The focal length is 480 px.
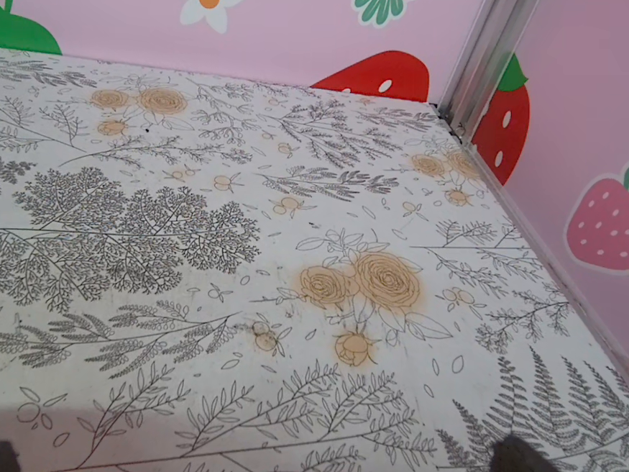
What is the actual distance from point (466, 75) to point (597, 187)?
171 mm

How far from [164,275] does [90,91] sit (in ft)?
0.62

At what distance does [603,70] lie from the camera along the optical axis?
0.39 meters

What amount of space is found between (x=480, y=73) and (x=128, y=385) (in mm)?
435

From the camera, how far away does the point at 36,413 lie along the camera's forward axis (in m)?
0.19

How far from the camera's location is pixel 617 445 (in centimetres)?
25.9

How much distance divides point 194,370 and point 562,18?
1.337 ft

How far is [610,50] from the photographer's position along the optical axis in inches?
14.98

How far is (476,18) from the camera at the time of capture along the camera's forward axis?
0.48 meters

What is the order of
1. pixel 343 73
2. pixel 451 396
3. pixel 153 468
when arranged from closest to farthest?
pixel 153 468 < pixel 451 396 < pixel 343 73

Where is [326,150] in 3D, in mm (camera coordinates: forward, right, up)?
(382, 7, 64)

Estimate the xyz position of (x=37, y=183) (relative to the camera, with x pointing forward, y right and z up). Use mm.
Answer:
(273, -168, 30)

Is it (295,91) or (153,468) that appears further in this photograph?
(295,91)

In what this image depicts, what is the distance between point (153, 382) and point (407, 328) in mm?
136

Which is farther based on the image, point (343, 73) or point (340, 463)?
point (343, 73)

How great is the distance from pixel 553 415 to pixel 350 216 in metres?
0.15

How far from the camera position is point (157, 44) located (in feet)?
1.42

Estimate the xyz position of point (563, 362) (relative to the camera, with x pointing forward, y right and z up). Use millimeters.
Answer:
(287, 132, -63)

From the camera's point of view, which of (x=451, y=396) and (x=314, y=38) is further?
(x=314, y=38)

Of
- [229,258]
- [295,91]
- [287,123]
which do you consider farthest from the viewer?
[295,91]

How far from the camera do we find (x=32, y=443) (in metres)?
0.18

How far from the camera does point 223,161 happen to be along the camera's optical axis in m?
0.34

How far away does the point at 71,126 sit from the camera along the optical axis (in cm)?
32.0
